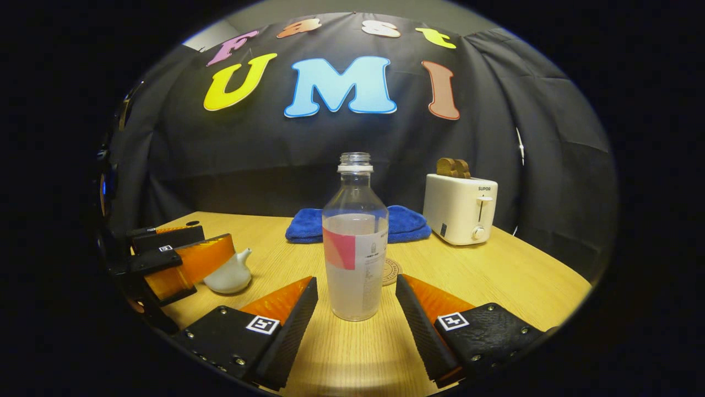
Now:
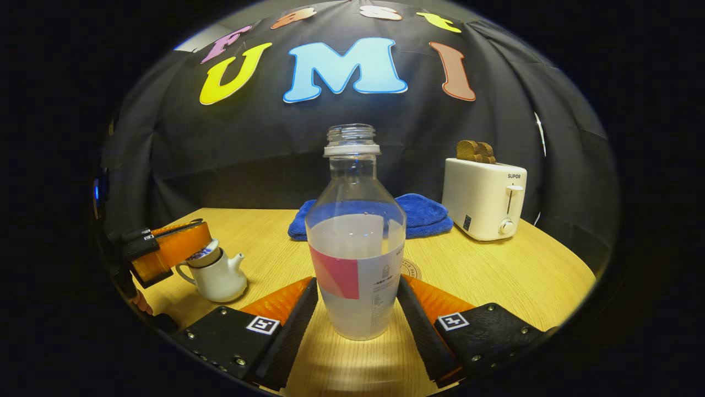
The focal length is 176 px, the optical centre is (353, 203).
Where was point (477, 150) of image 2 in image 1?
[454, 167]
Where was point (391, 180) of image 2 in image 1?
[379, 191]
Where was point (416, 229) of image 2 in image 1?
[398, 234]
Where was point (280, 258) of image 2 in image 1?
[278, 257]
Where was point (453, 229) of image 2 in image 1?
[431, 236]
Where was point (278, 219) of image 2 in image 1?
[275, 225]
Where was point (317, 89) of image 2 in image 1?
[316, 106]
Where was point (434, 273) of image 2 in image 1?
[414, 271]
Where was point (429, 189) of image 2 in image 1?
[412, 201]
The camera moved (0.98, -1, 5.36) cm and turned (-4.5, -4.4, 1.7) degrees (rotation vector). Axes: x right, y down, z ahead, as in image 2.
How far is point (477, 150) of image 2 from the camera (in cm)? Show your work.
Match in image 1: (454, 167)
Lens distortion: too large to triangulate
Depth by eye ≈ 29.3 cm
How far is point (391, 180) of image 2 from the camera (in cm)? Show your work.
Match in image 1: (379, 191)
Lens distortion: small
Without the rotation = (379, 191) rotated by (4.5, 4.4, -1.7) degrees = (393, 176)
Disparity in y = 176 − 180 = -4 px, too small to triangulate
Depth by eye ≈ 49.3 cm
